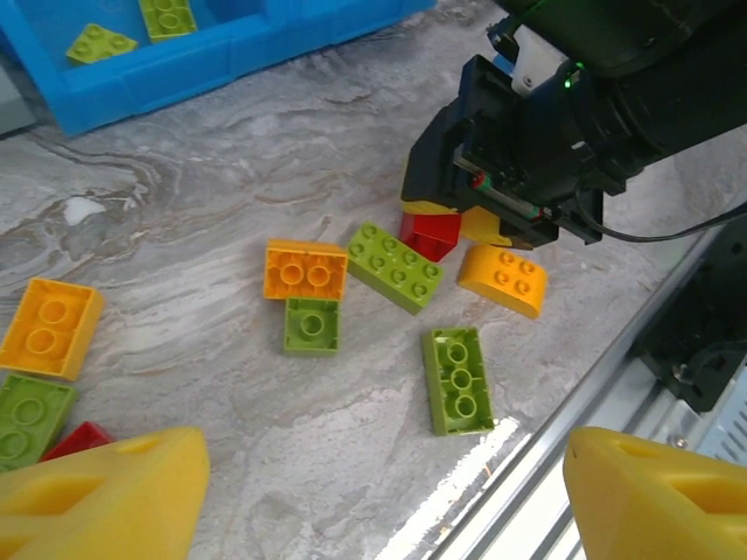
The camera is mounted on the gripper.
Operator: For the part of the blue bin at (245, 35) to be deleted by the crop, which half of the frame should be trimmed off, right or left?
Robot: Left
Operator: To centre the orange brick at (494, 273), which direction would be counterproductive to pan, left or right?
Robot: Left
